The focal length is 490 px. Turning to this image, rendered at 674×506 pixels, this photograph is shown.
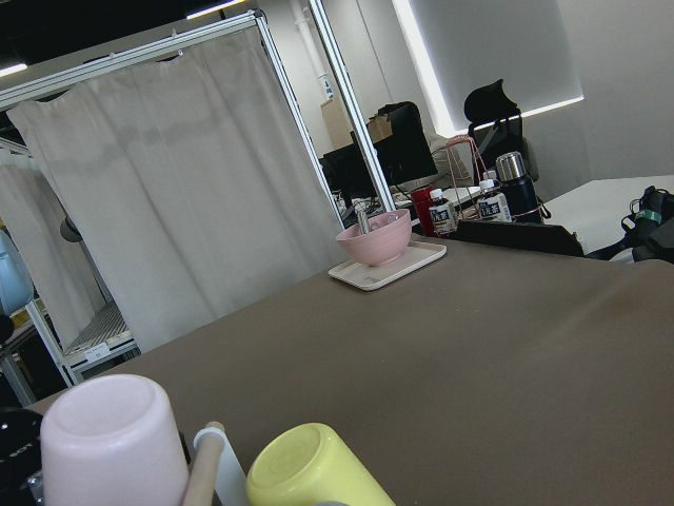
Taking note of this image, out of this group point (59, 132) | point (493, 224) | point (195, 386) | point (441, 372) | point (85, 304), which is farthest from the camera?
point (85, 304)

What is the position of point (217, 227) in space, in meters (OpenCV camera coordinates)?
(-0.474, -0.095, 1.913)

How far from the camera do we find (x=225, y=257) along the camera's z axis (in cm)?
192.6

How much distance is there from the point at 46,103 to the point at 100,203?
0.400m

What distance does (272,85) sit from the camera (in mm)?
1950

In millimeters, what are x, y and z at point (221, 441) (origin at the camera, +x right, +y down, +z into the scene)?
(-70, 113, 291)

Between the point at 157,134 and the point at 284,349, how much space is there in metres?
1.257

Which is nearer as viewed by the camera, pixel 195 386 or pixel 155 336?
pixel 195 386

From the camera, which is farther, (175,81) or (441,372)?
(175,81)

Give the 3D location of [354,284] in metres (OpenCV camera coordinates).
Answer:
(0.037, 0.074, 1.109)

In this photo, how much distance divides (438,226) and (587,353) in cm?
76.9

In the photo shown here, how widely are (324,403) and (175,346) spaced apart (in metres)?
0.700

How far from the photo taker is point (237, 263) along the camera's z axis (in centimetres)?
193.7

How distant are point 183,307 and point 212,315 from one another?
0.373ft

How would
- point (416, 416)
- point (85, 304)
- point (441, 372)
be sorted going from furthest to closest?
point (85, 304), point (441, 372), point (416, 416)

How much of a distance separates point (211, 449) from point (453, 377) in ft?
1.243

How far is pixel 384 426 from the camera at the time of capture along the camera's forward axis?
0.551 meters

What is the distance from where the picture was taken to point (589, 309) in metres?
0.623

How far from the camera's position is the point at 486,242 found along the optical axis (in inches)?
41.61

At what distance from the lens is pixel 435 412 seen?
0.537 m

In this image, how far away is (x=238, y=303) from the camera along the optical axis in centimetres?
194.7

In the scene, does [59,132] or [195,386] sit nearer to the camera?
[195,386]

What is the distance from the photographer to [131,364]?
1234mm
